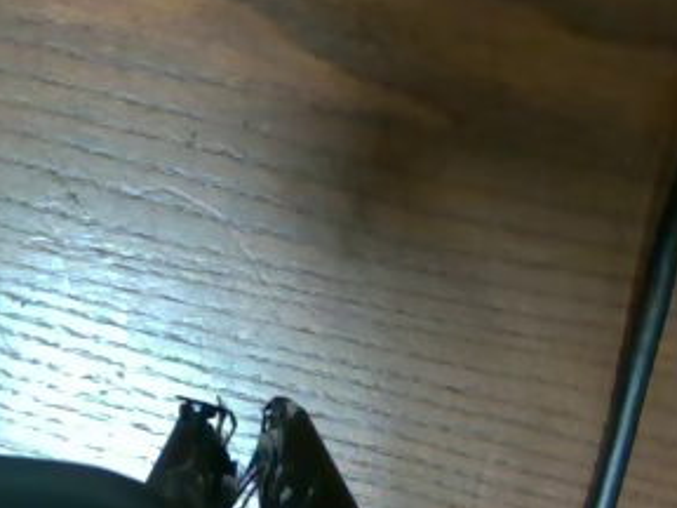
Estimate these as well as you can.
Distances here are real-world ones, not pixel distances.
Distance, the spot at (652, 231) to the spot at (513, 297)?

26 millimetres

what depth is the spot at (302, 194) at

136 millimetres

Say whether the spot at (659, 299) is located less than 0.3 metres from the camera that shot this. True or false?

True

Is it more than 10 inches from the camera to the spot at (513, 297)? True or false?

False

